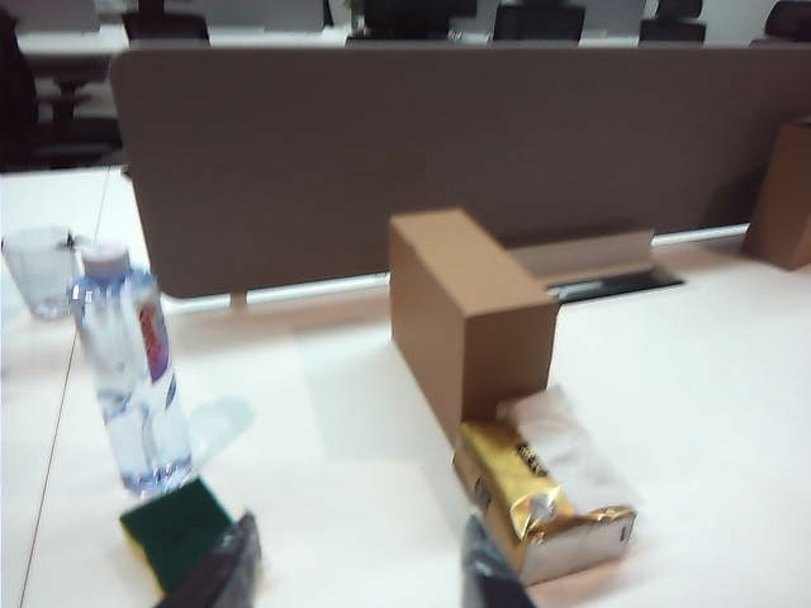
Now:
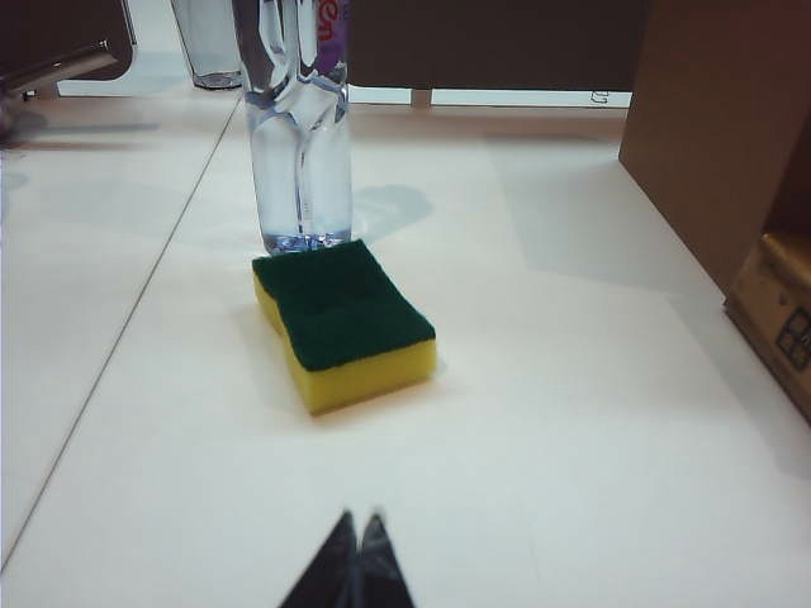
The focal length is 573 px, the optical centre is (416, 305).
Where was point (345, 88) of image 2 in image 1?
[173, 377]
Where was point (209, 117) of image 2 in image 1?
[53, 352]
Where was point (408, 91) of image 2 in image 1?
[227, 295]
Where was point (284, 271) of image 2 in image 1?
[146, 521]
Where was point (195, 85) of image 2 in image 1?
[33, 315]
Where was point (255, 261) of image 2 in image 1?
[123, 516]
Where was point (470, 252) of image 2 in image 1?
[285, 454]
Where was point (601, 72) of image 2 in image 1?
[374, 263]
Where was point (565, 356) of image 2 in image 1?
[352, 532]
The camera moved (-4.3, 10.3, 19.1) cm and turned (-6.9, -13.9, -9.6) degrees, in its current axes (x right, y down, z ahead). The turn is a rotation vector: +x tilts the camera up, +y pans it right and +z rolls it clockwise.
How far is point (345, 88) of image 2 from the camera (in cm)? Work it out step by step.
Same point in image 1: (173, 377)
Lens distortion: small
Without the rotation = (173, 377) rotated by (6.9, 13.9, 9.6) degrees = (322, 278)
Disparity in y = 278 - 88 = 190 px
Pixels from centre = 278 - 305 = -27 px
Depth = (focal length · move down - pixels from centre · move ahead) / disparity = (573 · 10.3 - (-27) · 19.1) / 190 = (5901.9 - (-515.7)) / 190 = 6417.6 / 190 = 33.8 cm
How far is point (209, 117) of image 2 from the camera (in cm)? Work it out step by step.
Same point in image 1: (53, 352)
Lens distortion: small
Without the rotation = (53, 352) rotated by (6.9, 13.9, 9.6) degrees = (227, 238)
Disparity in y = 238 - 117 = 121 px
Pixels from centre = 238 - 305 = -67 px
Depth = (focal length · move down - pixels from centre · move ahead) / disparity = (573 · 10.3 - (-67) · 19.1) / 121 = (5901.9 - (-1279.7)) / 121 = 7181.6 / 121 = 59.4 cm
